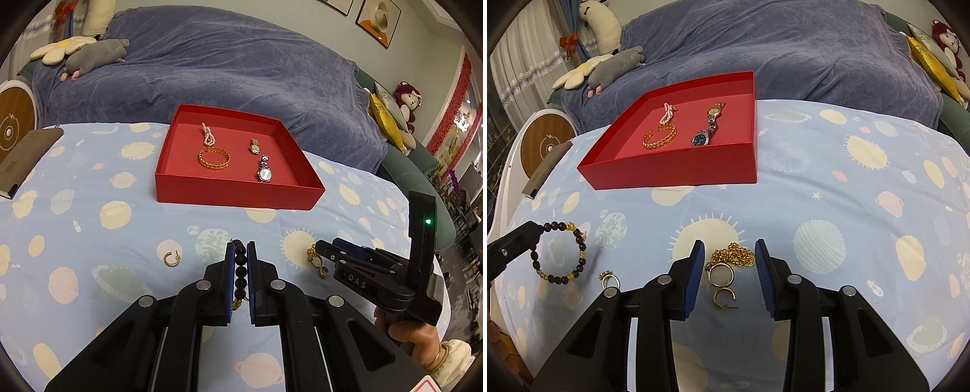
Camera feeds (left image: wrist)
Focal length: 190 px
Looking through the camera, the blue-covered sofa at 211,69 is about 850 mm away.
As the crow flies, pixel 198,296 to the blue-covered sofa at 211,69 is 1124 mm.
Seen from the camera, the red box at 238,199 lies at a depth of 253 mm.
